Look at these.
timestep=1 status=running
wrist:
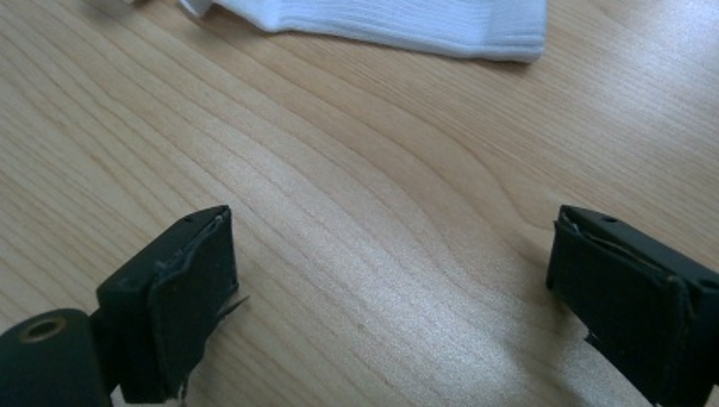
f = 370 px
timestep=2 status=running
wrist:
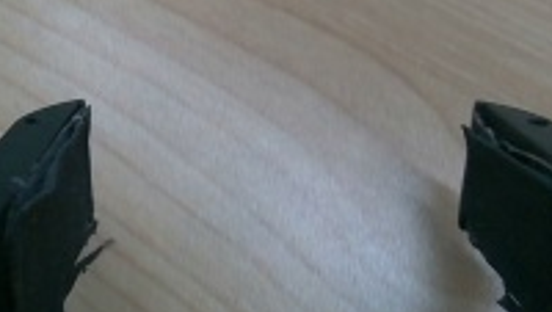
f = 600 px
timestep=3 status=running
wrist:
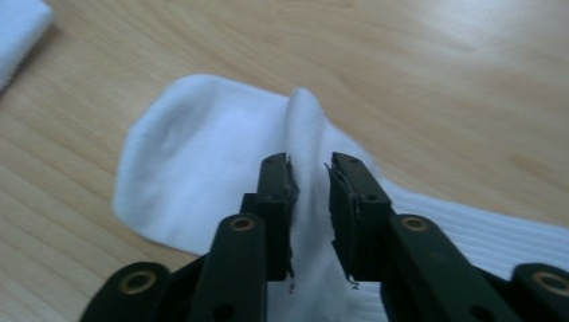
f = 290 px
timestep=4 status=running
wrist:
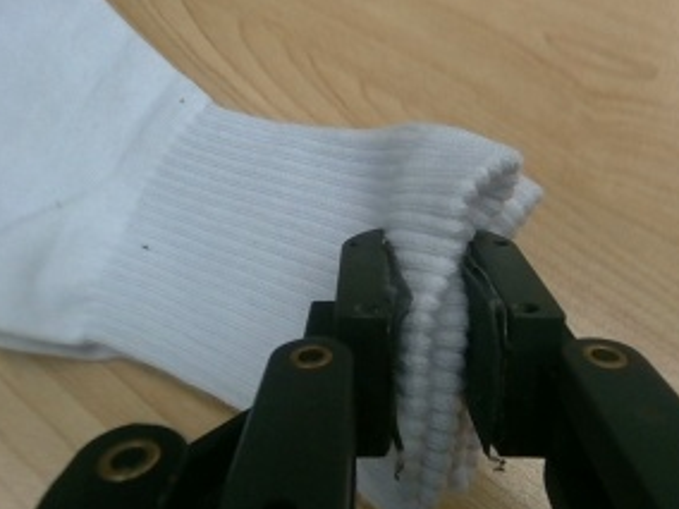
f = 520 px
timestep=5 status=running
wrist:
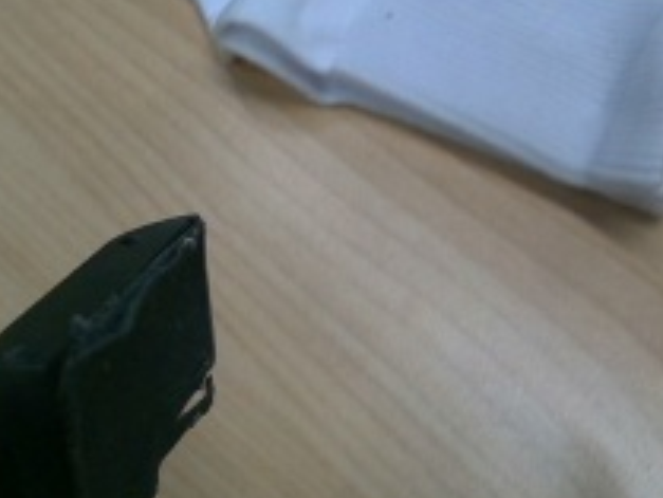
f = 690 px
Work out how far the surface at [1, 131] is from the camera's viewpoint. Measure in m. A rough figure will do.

It's roughly 0.22 m from the lens.

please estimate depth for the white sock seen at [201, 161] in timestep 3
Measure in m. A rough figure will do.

0.14 m or so.

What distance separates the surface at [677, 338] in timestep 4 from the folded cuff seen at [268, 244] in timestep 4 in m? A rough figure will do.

About 0.10 m.

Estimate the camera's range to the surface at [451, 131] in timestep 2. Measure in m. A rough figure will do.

Roughly 0.13 m.

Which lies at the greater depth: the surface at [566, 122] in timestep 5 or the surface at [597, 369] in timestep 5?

Looks like the surface at [566, 122] in timestep 5.

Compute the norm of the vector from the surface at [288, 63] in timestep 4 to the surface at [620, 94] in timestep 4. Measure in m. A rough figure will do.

Estimated: 0.11 m.

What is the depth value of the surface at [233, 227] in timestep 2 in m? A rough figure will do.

That's 0.12 m.

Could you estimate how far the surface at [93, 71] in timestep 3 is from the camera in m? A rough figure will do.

Roughly 0.16 m from the viewpoint.

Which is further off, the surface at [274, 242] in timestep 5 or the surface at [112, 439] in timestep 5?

The surface at [274, 242] in timestep 5.

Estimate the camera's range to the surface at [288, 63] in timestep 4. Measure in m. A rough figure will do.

That's 0.18 m.

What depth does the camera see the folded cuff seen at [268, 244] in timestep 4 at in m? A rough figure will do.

About 0.13 m from the camera.

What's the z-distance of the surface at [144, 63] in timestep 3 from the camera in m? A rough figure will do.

That's 0.16 m.

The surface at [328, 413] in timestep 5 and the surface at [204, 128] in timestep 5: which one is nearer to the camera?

I'd say the surface at [328, 413] in timestep 5.

